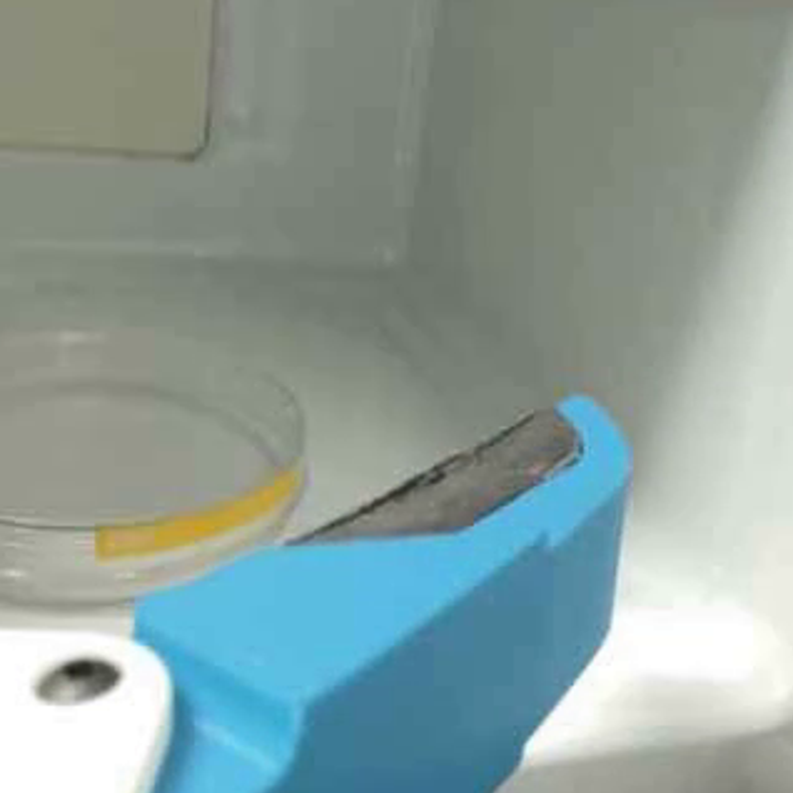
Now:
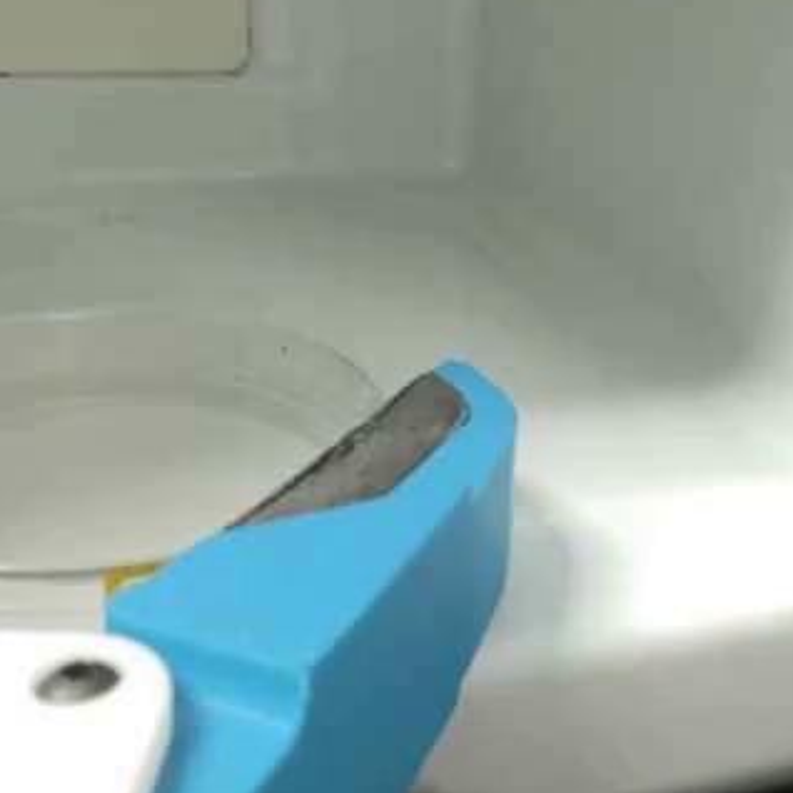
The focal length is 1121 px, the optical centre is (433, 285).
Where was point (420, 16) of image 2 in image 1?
[367, 119]
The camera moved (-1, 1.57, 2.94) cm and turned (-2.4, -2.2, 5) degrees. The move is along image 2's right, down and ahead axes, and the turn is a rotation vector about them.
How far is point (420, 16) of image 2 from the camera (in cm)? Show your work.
Same point in image 1: (367, 119)
Lens distortion: small
Corrected for the turn = (367, 119) rotated by (2.4, 2.2, -5) degrees = (393, 76)
Disparity in y = 76 − 16 = 60 px
Pixels from centre = 76 − 285 = -209 px
Depth = (focal length × move down − pixels from centre × move ahead) ÷ disparity = (1121 × 1.57 − (-209) × 2.94) ÷ 60 = (1759.97 − (-614.46)) ÷ 60 = 2374.43 ÷ 60 = 39.6 cm
